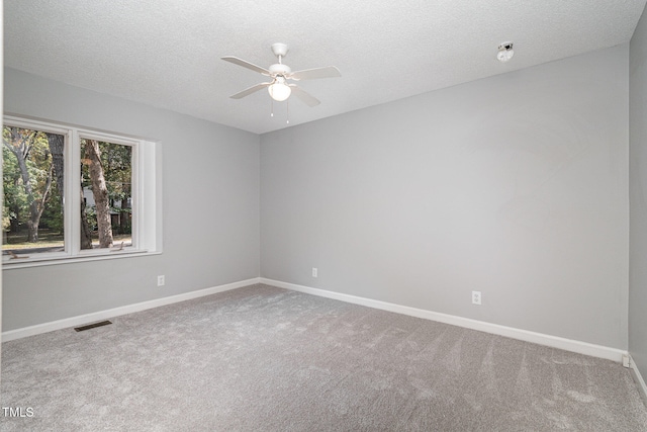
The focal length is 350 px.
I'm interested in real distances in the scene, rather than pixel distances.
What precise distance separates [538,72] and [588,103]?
49 cm

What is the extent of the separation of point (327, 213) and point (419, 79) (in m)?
2.00

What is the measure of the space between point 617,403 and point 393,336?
1576 millimetres

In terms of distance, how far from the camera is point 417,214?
379cm

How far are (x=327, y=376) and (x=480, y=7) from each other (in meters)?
2.74

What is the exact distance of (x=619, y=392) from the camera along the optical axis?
232 centimetres

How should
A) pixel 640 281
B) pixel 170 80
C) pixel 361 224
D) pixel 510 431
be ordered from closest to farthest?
pixel 510 431
pixel 640 281
pixel 170 80
pixel 361 224

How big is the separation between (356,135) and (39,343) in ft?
12.4

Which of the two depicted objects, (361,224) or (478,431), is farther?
(361,224)

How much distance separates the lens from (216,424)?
2.02m

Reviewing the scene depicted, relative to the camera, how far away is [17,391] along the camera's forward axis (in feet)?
7.61

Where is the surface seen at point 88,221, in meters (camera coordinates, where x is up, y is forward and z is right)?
(-0.06, 3.85, -2.59)

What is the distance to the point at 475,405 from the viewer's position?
7.15 ft

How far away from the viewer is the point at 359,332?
10.9 ft

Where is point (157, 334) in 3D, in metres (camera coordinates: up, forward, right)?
(-1.11, 3.27, -1.55)

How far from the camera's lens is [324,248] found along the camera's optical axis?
465 cm

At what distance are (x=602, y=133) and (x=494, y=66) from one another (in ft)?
3.33

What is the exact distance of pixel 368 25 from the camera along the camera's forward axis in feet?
8.23

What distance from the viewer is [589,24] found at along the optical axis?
248cm

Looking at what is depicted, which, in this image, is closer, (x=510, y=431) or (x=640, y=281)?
(x=510, y=431)

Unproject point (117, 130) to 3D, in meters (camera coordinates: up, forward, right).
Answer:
(0.95, 3.86, -2.27)

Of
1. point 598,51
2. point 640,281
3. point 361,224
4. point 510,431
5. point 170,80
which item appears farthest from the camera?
point 361,224

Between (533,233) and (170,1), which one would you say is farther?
(533,233)
